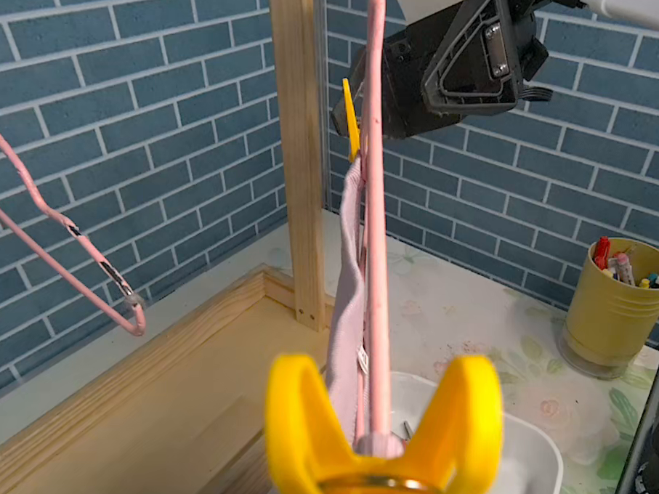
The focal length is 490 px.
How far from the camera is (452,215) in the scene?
93.9 centimetres

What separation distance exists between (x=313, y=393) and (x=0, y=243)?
2.308 feet

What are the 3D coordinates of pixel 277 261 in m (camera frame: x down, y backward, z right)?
(0.032, -0.905, -0.091)

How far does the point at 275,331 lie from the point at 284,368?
0.663 m

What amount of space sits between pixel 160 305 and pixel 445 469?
0.792 metres

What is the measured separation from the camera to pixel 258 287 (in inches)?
30.87

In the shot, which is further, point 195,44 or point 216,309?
point 195,44

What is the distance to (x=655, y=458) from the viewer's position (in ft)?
1.553

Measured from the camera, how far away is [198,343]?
2.313 feet

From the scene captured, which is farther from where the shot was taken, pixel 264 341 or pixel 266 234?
pixel 266 234

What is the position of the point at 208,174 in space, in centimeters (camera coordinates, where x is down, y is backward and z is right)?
(-10.5, -87.5, -19.9)

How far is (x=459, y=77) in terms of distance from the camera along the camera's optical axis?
322 mm

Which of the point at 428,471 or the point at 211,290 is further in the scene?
the point at 211,290

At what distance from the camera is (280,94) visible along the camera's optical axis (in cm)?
57.8

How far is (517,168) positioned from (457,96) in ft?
1.820

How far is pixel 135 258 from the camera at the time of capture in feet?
2.658

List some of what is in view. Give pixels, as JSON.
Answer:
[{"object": "hanger", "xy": [378, 197]}]

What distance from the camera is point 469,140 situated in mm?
854
